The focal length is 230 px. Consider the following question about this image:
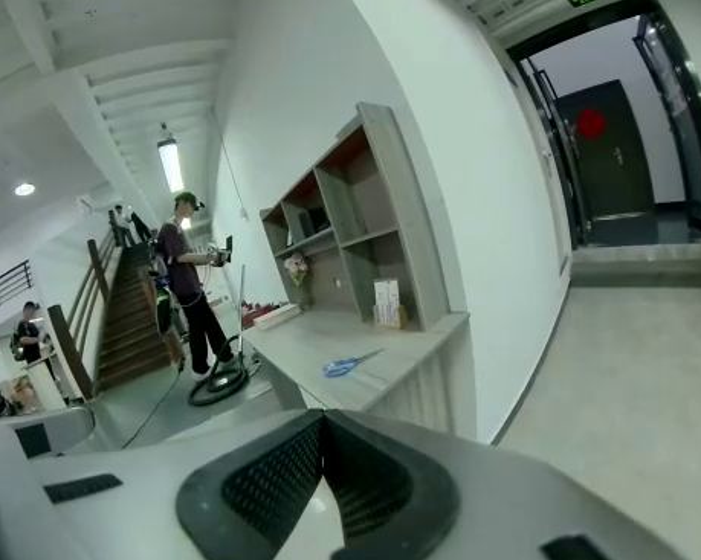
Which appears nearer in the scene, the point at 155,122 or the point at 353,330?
the point at 353,330

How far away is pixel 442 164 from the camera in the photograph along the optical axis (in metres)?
0.578

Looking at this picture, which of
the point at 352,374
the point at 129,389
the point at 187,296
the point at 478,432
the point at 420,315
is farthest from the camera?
the point at 129,389

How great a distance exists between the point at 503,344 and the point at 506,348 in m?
0.046

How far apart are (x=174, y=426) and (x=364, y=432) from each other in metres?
1.682

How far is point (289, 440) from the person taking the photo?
7.3cm

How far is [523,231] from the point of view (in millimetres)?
922

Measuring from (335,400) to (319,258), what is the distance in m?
0.806

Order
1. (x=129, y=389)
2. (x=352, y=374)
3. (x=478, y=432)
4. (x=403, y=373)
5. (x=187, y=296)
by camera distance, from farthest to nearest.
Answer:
(x=129, y=389), (x=187, y=296), (x=478, y=432), (x=352, y=374), (x=403, y=373)

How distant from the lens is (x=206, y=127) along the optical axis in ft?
7.128

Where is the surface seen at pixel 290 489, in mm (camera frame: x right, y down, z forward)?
(-22, 84, 69)

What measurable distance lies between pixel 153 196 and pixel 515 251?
14.787 feet

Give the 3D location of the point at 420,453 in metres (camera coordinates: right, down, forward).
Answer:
(0.025, 0.058, 0.065)

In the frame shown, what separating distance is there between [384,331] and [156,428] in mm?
1630

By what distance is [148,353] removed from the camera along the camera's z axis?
7.618ft

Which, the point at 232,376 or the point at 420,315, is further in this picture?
the point at 232,376

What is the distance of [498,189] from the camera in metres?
0.786

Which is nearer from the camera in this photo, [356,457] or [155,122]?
[356,457]

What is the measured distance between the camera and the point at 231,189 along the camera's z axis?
86.28 inches

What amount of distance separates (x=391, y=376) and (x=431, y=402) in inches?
12.52

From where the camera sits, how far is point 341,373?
49.5 cm

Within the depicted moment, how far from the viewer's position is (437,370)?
649mm

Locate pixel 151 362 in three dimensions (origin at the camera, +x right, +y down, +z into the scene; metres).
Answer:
(-2.574, 1.054, 2.240)
